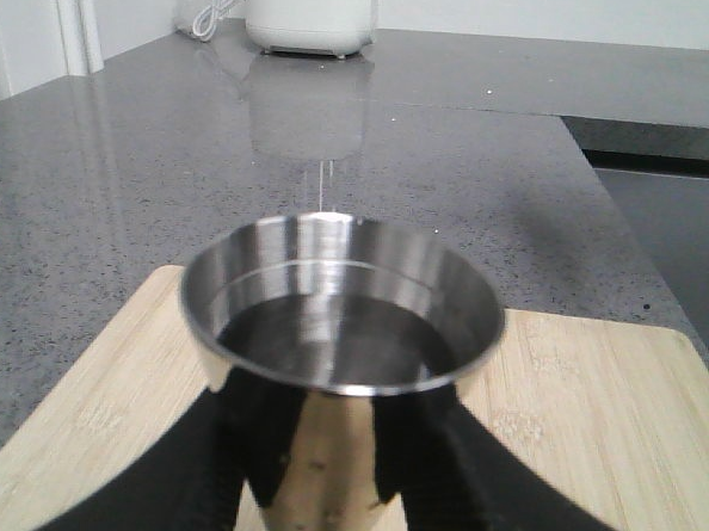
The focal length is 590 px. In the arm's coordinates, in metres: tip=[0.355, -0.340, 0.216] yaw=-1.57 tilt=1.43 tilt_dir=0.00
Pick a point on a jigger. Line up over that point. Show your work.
Jigger: pixel (335, 323)
Spot straight below the gripper: (325, 407)
Error right in the picture ≈ 0.002 m
Error up in the picture ≈ 0.001 m
Picture right, in the arm's axes = (cos(yaw), sin(yaw)) = (cos(-1.57), sin(-1.57)) = (0.001, -1.000)
Picture up, in the arm's axes = (-sin(yaw), cos(yaw)) = (1.000, 0.001)
Move = error right × picture right + error up × picture up = 0.002 × (0.001, -1.000) + 0.001 × (1.000, 0.001) = (0.001, -0.002) m
Target = tip + move = (0.355, -0.340) + (0.001, -0.002) = (0.356, -0.342) m
Length of the move = √(0.001² + (-0.002)²) = 0.002 m
Lined up before the move (within 0.02 m)? 0.002 < 0.02, so yes
